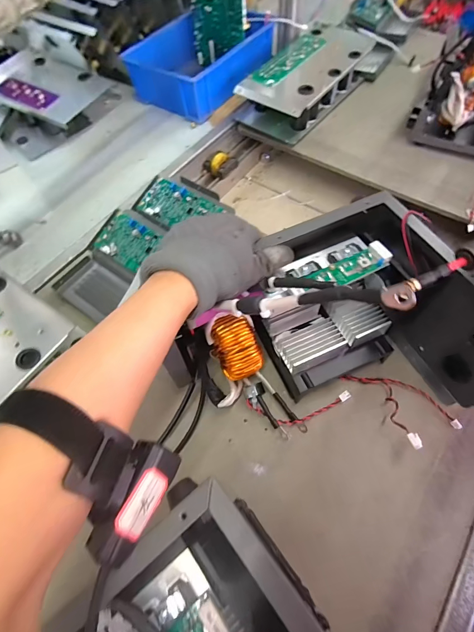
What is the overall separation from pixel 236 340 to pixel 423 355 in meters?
0.24

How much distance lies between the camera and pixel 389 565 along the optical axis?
1.011 feet

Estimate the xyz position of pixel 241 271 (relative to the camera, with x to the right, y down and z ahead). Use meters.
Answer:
(0.004, -0.038, 0.271)

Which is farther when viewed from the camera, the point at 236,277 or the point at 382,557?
the point at 382,557

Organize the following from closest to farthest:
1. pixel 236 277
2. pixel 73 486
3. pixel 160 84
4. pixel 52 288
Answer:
pixel 73 486
pixel 236 277
pixel 52 288
pixel 160 84

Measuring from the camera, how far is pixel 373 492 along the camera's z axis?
0.34 m

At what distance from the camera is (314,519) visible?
0.33 meters

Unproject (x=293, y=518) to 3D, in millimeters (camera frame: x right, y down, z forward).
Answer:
(59, 211, 336)

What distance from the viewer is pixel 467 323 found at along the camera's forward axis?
0.34 metres

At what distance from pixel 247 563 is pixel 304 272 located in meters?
0.24

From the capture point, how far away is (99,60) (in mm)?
717

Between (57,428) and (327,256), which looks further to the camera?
(327,256)

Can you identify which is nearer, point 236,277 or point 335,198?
point 236,277

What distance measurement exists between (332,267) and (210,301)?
0.14 meters

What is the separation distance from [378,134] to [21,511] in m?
0.76

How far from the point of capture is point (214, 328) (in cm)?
33.6

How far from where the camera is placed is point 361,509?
33.4 cm

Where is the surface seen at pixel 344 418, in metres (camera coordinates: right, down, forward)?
(0.125, 0.120, 0.374)

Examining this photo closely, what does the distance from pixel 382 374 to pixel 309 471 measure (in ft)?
0.51

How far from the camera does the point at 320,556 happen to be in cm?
31.7

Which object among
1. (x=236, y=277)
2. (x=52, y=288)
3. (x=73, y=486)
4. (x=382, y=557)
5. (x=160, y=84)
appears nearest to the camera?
(x=73, y=486)

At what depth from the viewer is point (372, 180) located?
0.57 metres

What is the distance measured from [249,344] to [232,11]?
0.69m
